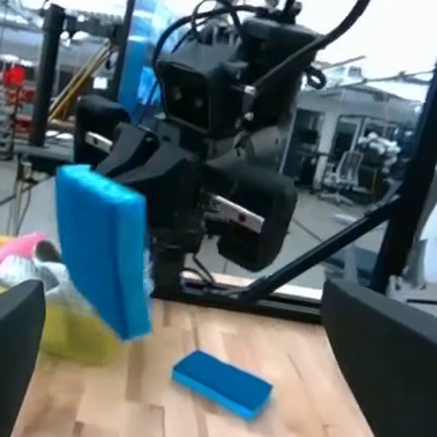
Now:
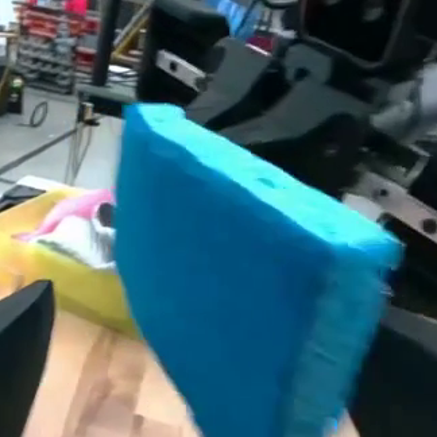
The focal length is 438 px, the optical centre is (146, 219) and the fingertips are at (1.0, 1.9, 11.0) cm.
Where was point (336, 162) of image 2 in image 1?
[186, 188]
